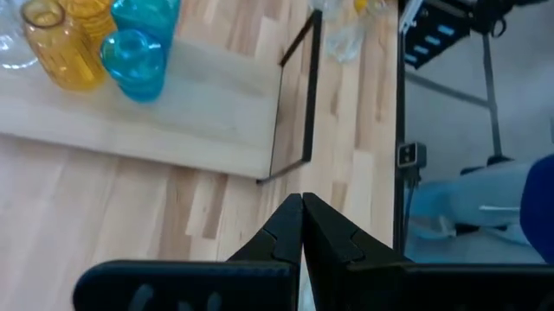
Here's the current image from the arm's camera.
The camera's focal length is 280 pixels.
How far is pixel (x=190, y=82) from where the picture was taken? Use metres. Answer: Around 0.417 m
Of the two, pixel (x=90, y=190) and pixel (x=534, y=127), which is closest to the camera? Answer: Pixel (x=90, y=190)
what is distance between pixel (x=460, y=19) and pixel (x=242, y=144)
Use metres. Answer: Around 0.698 m
What depth would a depth sensor at the camera report for pixel (x=460, y=19)? Use metres. Answer: Around 0.722 m
Say the depth of pixel (x=186, y=119). Use metres. Answer: Around 0.402 m
Where along the depth axis is pixel (x=242, y=144), counting from the camera? Use metres. Answer: Around 0.421 m
please estimate depth for pixel (x=110, y=176)
Use metres. Answer: Around 0.393 m
